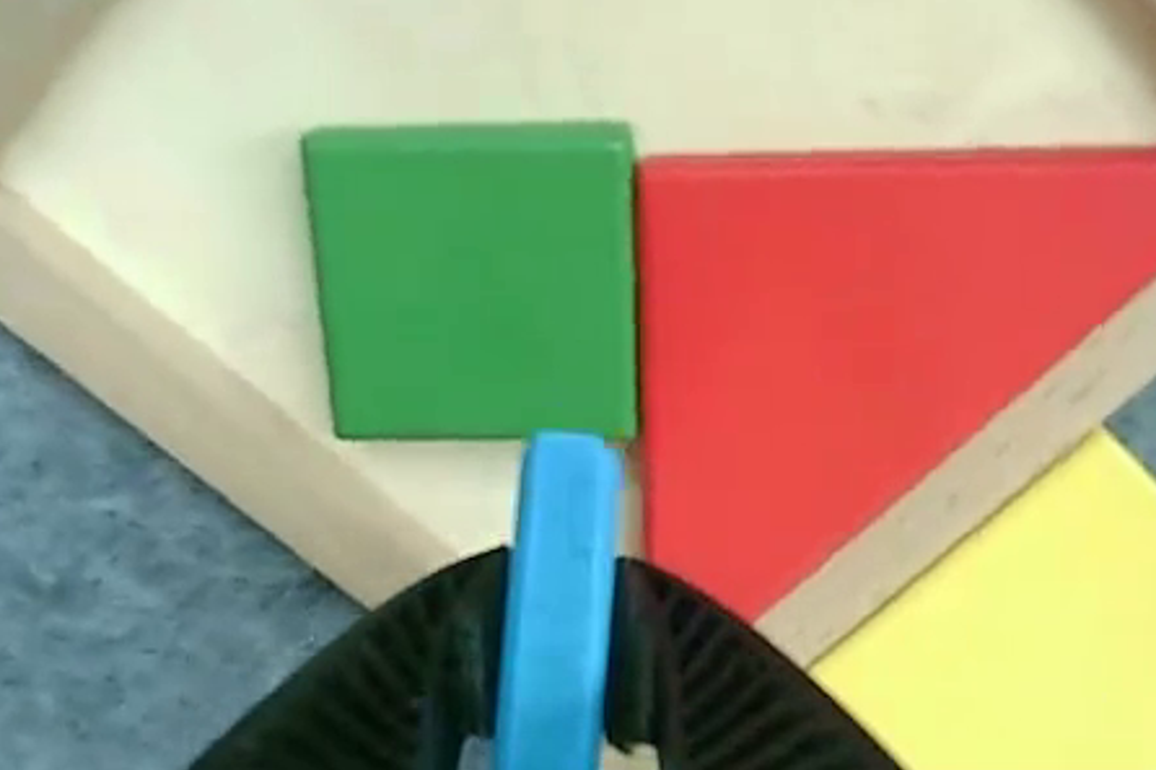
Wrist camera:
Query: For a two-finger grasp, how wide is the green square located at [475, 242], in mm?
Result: ~34 millimetres.
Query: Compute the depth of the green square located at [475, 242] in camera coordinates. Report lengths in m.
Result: ~0.126 metres.
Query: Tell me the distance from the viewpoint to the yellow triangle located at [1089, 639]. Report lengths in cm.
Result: ~14.3 centimetres.
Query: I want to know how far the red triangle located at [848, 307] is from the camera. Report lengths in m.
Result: ~0.129 metres.
